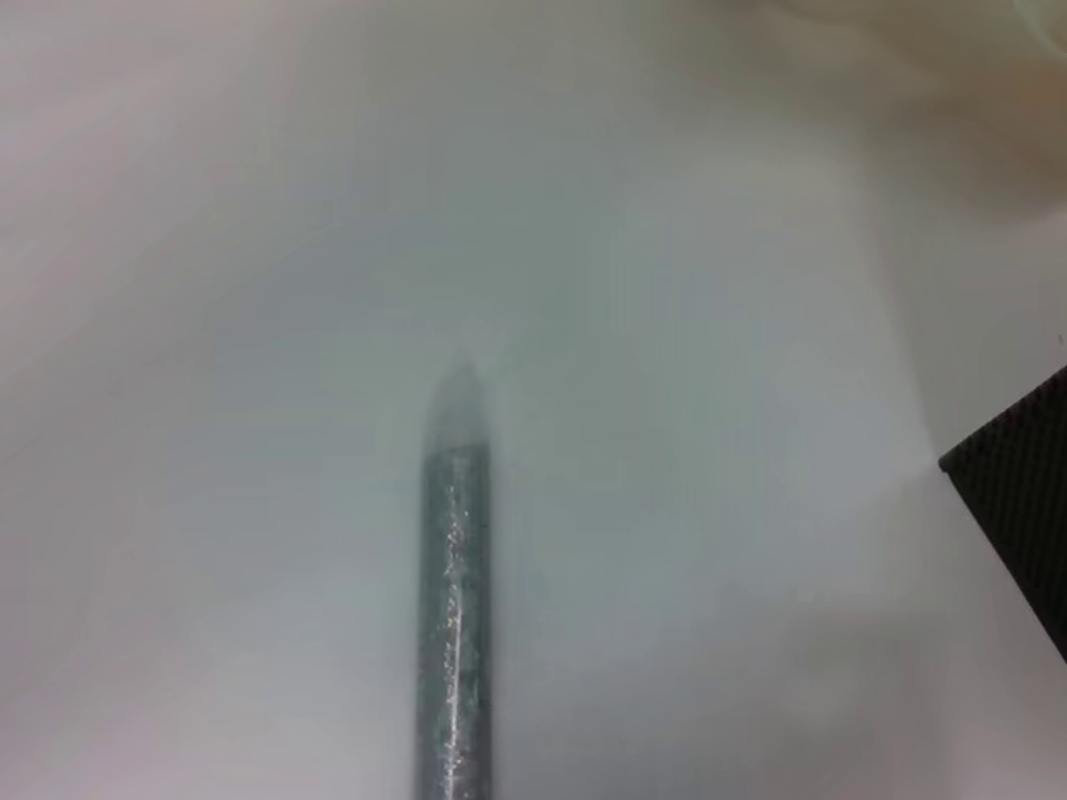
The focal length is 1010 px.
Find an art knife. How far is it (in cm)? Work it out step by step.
Location: (454, 602)
Edge pixels: (419, 581), (490, 581)
Size in the image = 490 - 419 = 71 px
Actual size ≈ 1.5 cm
Distance = focal length · actual size / size in the image = 1010 · 1.5 / 71 = 21.3 cm
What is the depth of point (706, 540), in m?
0.211
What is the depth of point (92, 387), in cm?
21.8
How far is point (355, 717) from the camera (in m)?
0.197
